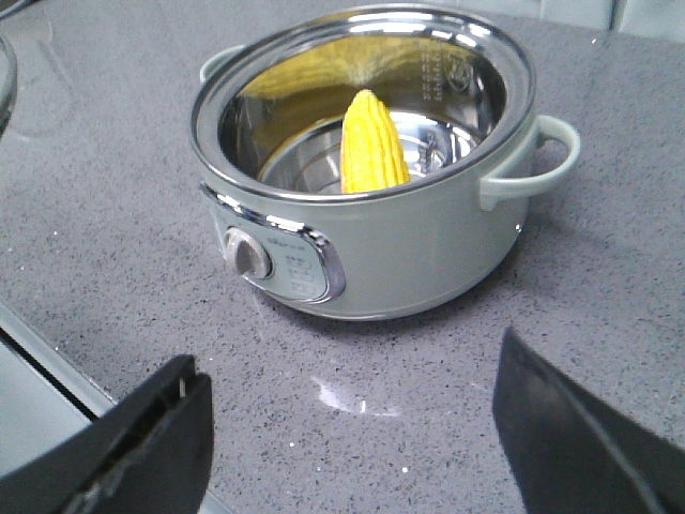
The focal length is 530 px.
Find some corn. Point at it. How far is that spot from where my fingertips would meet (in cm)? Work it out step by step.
Where the fingertips would meet: pixel (352, 389), depth ≈ 11.7 cm
Corn: pixel (371, 155), depth ≈ 38.1 cm
Forward = object depth − fingertip depth = 38.1 − 11.7 = 26.4 cm
Right of the fingertips ≈ 2.1 cm
Down from the fingertips ≈ -9.6 cm
Distance = √(forward² + right² + down²) = √(26.4² + 2.1² + (-9.6)²) = 28.2 cm
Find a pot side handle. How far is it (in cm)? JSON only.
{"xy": [498, 187], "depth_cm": 30.3}
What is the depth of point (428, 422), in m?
0.338
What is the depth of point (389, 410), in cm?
34.7
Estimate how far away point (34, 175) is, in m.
0.607
